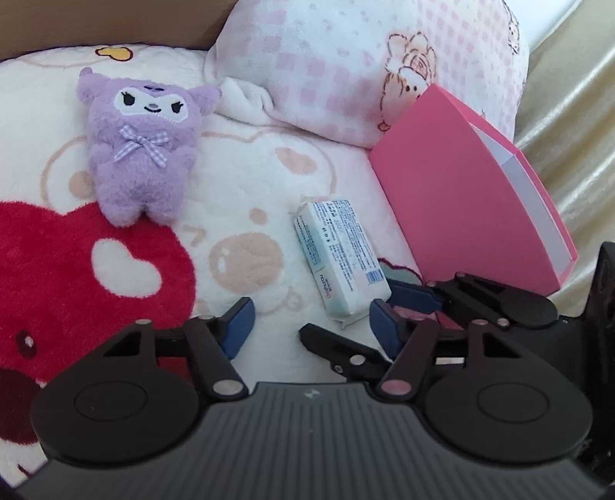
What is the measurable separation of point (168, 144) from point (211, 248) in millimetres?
66

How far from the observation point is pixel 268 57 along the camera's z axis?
20.1 centimetres

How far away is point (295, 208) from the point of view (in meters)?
0.206

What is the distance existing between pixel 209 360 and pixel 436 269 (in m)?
0.206

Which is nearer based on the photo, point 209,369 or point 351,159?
point 209,369

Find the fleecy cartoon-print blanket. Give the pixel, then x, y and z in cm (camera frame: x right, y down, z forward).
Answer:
[246, 185], at (-4.4, -3.6, 19.4)

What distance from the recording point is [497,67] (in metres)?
0.359

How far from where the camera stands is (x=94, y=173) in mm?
118

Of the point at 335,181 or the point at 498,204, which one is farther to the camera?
the point at 335,181

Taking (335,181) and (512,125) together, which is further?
(512,125)

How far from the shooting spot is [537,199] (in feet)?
1.144

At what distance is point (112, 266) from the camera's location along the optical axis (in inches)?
4.81

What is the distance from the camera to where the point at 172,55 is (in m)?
0.216

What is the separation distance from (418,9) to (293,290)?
333mm

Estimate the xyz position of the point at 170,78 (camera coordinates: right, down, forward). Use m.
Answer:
(-0.122, -0.138, 0.202)

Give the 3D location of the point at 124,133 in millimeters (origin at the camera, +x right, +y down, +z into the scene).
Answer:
(-99, -55, 122)

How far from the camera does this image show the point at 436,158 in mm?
221

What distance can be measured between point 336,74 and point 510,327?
236 millimetres
